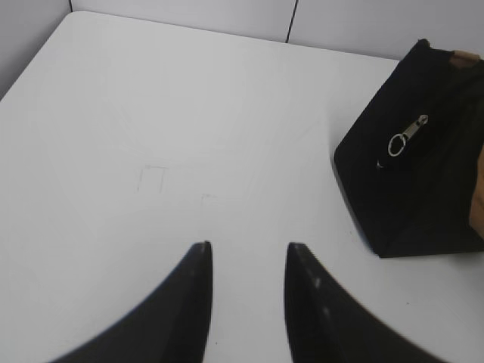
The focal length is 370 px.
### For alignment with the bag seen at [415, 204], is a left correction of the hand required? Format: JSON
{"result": false}

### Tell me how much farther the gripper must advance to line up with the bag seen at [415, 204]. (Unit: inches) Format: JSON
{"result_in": 9.0}

